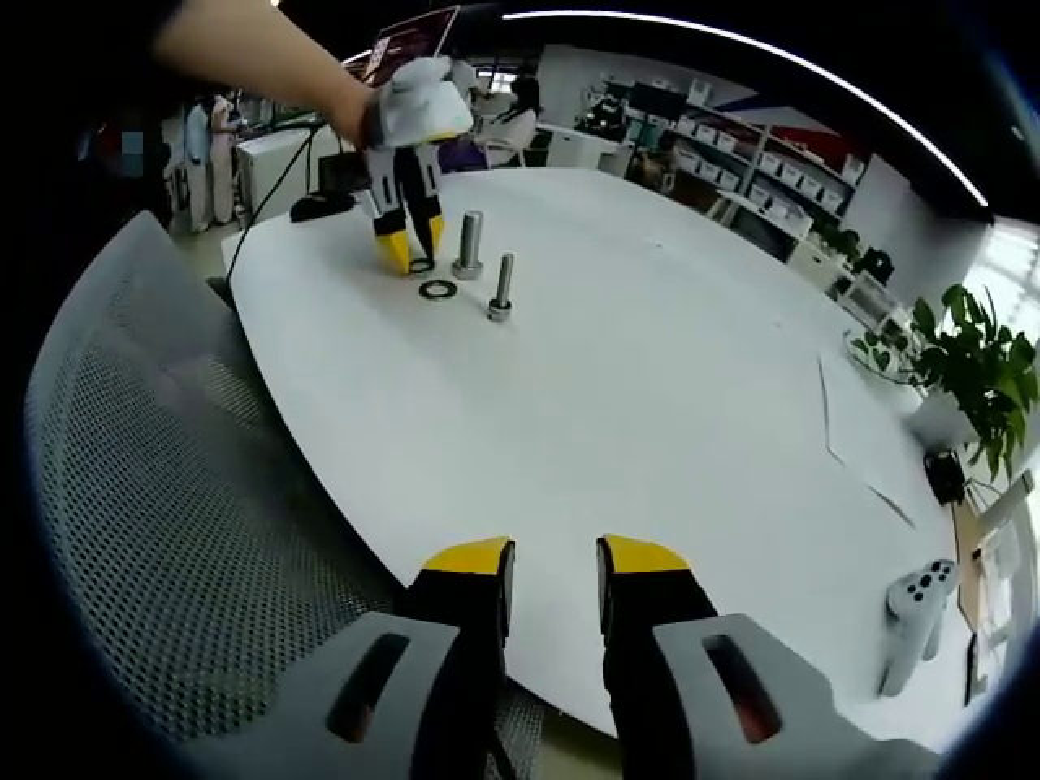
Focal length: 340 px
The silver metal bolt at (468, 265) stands 0.067 m high.
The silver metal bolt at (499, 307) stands 0.053 m high.
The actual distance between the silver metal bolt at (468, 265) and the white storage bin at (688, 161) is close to 5.296 m.
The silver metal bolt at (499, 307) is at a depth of 0.287 m.
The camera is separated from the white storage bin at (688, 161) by 3.924 m.
